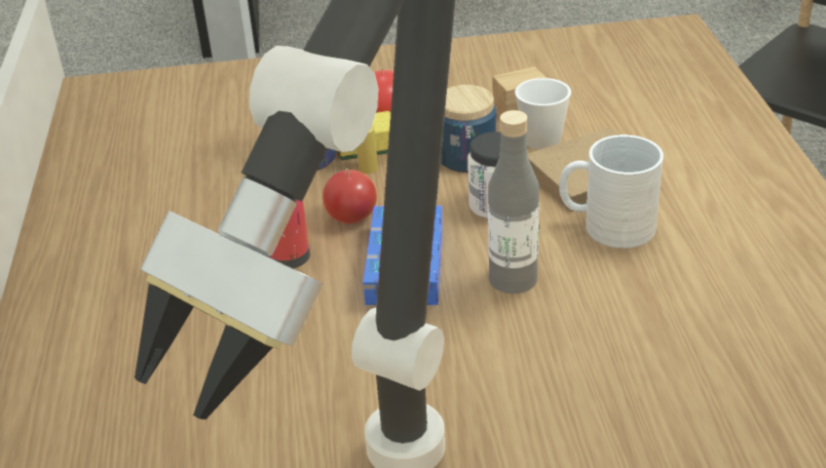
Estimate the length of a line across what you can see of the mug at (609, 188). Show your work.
Real size ~ 14.0 cm
Opposite edges: (604, 244), (614, 135)
Size in pixels = sqrt((614 - 604)**2 + (244 - 135)**2) = 109 px
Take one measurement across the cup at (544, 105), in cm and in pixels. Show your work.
Real size ~ 10.2 cm
Opposite edges: (540, 78), (551, 145)
Size in pixels = sqrt((551 - 540)**2 + (145 - 78)**2) = 68 px
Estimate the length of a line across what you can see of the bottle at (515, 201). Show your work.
Real size ~ 5.8 cm
Opposite edges: (488, 201), (538, 201)
Size in pixels = 538 - 488 = 50 px
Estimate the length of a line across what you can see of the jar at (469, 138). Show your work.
Real size ~ 12.4 cm
Opposite edges: (466, 172), (474, 85)
Size in pixels = sqrt((474 - 466)**2 + (172 - 85)**2) = 87 px
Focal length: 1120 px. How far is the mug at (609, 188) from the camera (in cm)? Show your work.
Distance from the camera = focal length * real size / size in pixels = 1120 * 14.0 / 109 = 143.9 cm
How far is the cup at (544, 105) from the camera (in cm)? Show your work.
Distance from the camera = focal length * real size / size in pixels = 1120 * 10.2 / 68 = 168.0 cm
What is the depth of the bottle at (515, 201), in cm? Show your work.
Distance from the camera = focal length * real size / size in pixels = 1120 * 5.8 / 50 = 129.9 cm
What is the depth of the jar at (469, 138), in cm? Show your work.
Distance from the camera = focal length * real size / size in pixels = 1120 * 12.4 / 87 = 159.6 cm
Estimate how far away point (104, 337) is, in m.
1.34
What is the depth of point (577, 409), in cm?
120.8
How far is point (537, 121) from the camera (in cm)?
159.6
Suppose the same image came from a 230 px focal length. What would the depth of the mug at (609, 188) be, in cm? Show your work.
Distance from the camera = focal length * real size / size in pixels = 230 * 14.0 / 109 = 29.5 cm
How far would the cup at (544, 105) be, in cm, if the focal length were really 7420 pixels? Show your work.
Distance from the camera = focal length * real size / size in pixels = 7420 * 10.2 / 68 = 1113.0 cm
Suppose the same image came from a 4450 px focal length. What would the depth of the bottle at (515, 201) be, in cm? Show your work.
Distance from the camera = focal length * real size / size in pixels = 4450 * 5.8 / 50 = 516.2 cm
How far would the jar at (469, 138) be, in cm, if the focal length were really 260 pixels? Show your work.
Distance from the camera = focal length * real size / size in pixels = 260 * 12.4 / 87 = 37.1 cm
